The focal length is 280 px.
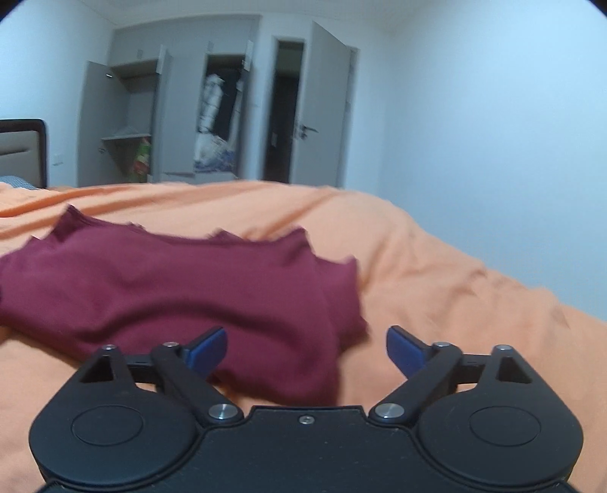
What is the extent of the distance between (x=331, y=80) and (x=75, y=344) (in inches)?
107.50

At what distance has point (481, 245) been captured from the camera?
4.525ft

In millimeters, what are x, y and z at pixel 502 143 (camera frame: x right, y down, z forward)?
(1026, -616, 1143)

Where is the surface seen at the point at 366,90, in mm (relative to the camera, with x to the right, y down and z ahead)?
(613, -1765, 2539)

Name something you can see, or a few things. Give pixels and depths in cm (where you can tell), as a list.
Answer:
- grey wardrobe (182,114): 238.9 cm
- dark-framed headboard (23,152)
- room door (326,110): 233.3 cm

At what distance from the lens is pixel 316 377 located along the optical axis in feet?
0.504

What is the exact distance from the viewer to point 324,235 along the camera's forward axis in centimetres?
43.9

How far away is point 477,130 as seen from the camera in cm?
132.4

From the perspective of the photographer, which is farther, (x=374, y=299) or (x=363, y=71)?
(x=363, y=71)

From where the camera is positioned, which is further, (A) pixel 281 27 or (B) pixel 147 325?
(A) pixel 281 27

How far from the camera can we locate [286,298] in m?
0.234

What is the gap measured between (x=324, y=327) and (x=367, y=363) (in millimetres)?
39

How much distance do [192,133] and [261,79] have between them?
2.870 ft

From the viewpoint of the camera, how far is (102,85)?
79.94 inches

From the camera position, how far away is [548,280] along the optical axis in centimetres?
90.7

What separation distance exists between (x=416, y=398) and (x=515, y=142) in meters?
1.542

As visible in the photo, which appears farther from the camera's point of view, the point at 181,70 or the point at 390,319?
the point at 181,70

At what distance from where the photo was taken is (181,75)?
223.0cm
